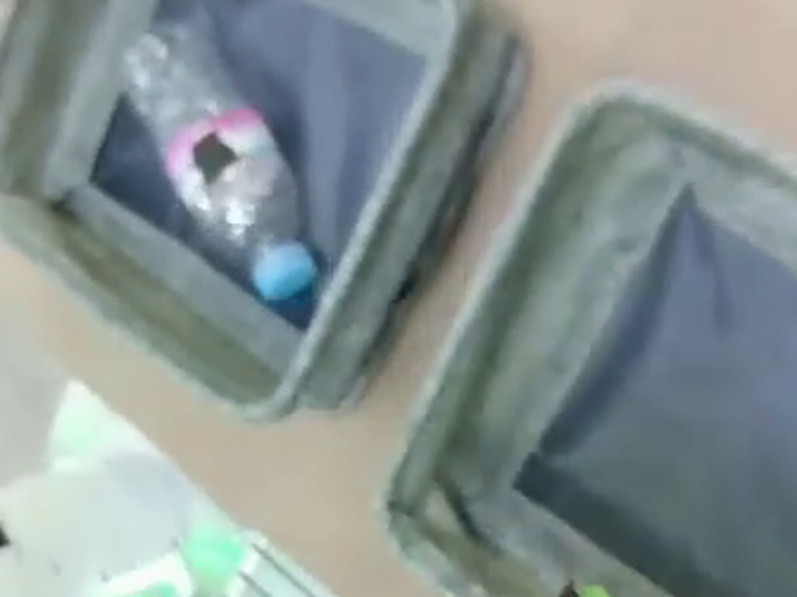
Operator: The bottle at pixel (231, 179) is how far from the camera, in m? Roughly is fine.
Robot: 0.44
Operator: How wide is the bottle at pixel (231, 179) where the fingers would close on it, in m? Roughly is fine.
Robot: 0.06
